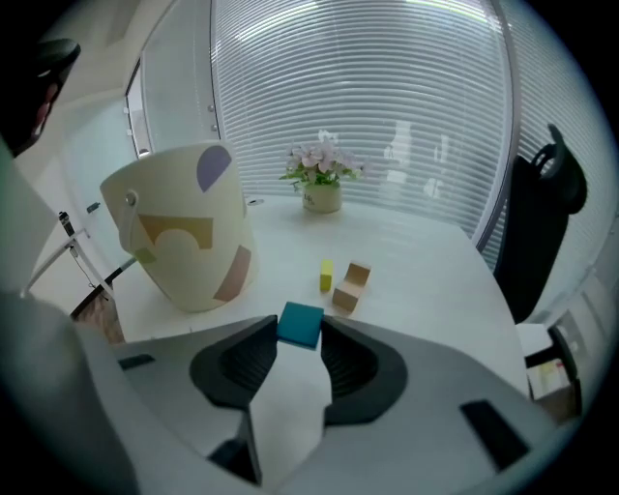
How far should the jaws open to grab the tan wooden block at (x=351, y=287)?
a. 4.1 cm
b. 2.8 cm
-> b. 2.8 cm
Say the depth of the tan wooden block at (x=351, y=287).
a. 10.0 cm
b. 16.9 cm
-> b. 16.9 cm
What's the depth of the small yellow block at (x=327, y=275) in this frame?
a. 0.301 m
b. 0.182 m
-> b. 0.182 m
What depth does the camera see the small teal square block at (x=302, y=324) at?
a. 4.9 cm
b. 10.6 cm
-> b. 10.6 cm
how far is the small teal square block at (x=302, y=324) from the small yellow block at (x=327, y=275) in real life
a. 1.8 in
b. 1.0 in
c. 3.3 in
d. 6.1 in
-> c. 3.3 in
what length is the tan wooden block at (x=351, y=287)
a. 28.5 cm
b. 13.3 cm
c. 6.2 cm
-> c. 6.2 cm
